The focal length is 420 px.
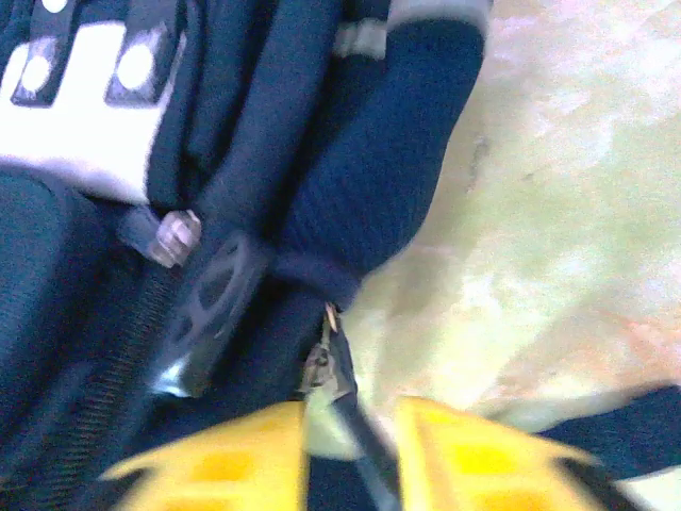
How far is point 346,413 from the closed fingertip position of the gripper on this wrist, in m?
0.018

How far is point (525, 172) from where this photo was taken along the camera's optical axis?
178 mm

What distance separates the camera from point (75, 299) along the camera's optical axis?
115 mm

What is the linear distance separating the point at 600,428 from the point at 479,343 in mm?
52

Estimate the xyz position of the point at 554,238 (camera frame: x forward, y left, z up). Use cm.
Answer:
(17.0, -8.7, 0.7)

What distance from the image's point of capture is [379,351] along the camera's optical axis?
0.183 meters

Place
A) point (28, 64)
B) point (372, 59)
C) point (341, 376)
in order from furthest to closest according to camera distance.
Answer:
1. point (28, 64)
2. point (372, 59)
3. point (341, 376)

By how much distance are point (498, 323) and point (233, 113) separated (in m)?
0.129

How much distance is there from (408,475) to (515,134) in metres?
0.152

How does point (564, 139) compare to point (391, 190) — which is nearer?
point (391, 190)

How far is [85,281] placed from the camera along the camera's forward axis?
0.118 metres

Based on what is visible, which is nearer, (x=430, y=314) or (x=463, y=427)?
(x=463, y=427)

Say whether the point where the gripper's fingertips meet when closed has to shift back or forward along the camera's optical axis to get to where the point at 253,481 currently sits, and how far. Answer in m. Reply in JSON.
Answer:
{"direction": "back", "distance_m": 0.033}

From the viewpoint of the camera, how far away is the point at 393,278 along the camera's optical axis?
7.38 inches

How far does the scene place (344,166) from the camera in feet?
0.382

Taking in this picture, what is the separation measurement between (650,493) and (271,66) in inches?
7.65

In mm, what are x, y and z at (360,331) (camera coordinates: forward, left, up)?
(187, -8, -34)

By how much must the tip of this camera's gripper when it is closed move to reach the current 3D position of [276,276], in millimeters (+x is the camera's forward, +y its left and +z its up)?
(14, 19, 31)

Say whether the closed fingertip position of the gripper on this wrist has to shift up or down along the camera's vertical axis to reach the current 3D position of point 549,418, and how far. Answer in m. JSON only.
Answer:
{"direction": "down", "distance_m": 0.027}

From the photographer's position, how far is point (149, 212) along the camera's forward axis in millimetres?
128

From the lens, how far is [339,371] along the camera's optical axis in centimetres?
11.0

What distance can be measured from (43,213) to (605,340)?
0.198m

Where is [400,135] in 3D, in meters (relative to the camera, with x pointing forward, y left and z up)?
(0.119, -0.016, 0.035)

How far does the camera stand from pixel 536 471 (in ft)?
0.197

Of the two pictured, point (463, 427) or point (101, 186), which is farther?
point (101, 186)

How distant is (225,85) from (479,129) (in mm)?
115

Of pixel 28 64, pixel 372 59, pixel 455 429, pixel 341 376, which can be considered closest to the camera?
pixel 455 429
